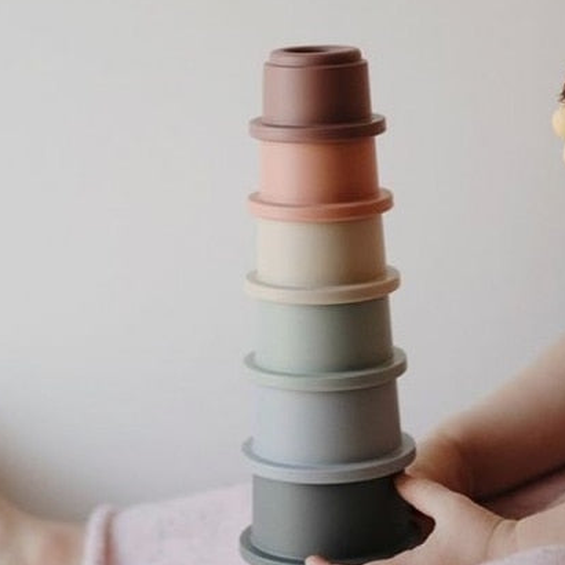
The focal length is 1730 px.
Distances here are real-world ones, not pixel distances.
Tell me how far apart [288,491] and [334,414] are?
0.05m

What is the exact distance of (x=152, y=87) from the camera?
1216 mm

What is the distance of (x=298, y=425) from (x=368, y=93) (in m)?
0.19

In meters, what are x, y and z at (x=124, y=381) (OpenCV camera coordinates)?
(-0.12, 0.07, 1.28)

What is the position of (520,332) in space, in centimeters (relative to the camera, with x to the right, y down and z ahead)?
(17, 4, 125)

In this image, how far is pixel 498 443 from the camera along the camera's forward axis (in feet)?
3.71

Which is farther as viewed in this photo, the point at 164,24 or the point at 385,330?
the point at 164,24

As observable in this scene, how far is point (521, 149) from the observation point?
1211 millimetres

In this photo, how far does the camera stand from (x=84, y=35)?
1.21 meters

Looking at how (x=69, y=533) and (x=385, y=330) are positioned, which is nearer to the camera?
(x=385, y=330)

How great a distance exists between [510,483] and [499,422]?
4 cm

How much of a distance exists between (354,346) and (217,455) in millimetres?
338

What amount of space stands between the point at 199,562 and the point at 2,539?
148 mm

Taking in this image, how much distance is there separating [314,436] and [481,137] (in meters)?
0.33

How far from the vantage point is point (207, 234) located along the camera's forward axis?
124 cm

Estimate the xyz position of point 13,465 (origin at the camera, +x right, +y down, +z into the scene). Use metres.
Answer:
(-0.20, 0.13, 1.29)

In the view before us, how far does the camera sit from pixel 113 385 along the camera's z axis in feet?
4.19

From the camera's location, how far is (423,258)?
1241mm

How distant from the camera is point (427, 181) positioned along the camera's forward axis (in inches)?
48.2

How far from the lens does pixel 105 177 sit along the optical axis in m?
1.24
